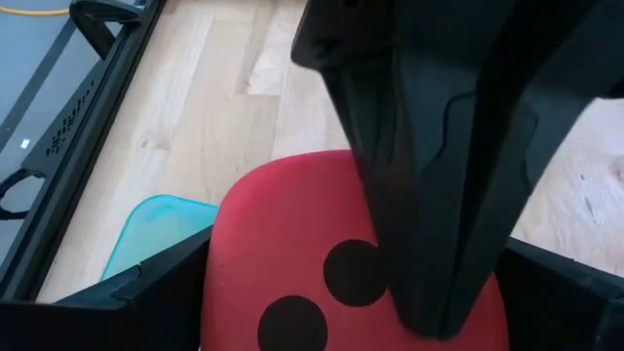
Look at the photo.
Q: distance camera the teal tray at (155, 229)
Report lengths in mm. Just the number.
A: 247
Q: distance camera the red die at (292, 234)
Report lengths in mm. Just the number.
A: 78
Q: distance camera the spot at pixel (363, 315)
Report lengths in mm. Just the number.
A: 74
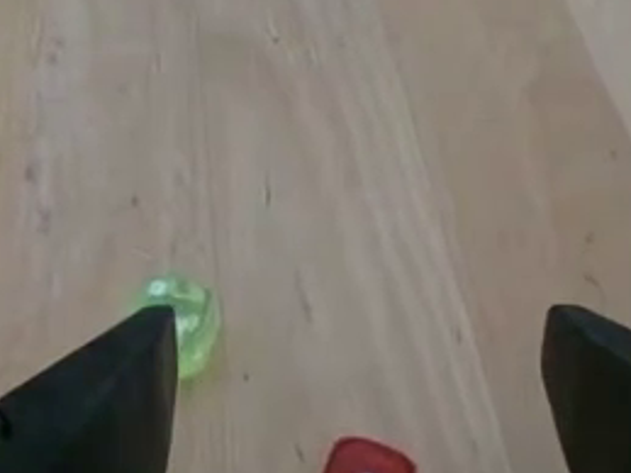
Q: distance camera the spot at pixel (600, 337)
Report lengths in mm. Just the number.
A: 95
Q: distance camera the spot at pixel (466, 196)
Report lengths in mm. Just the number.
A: 166
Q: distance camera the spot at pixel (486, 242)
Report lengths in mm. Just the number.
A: 160
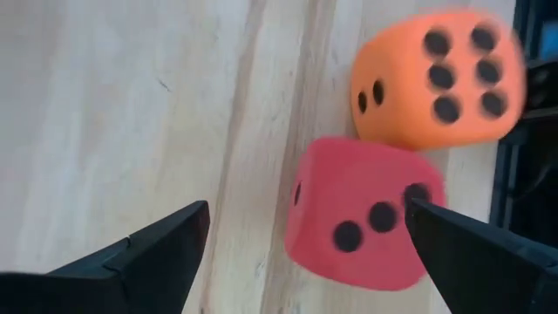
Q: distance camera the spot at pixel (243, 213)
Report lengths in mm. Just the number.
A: 224
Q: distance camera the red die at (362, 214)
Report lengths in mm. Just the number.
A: 153
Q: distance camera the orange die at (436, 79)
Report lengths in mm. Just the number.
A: 162
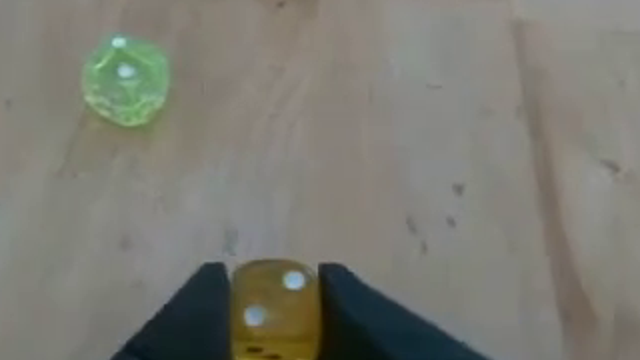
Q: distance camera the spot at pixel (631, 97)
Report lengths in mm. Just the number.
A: 125
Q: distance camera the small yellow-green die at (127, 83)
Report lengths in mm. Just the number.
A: 107
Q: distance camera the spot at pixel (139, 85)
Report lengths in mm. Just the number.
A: 108
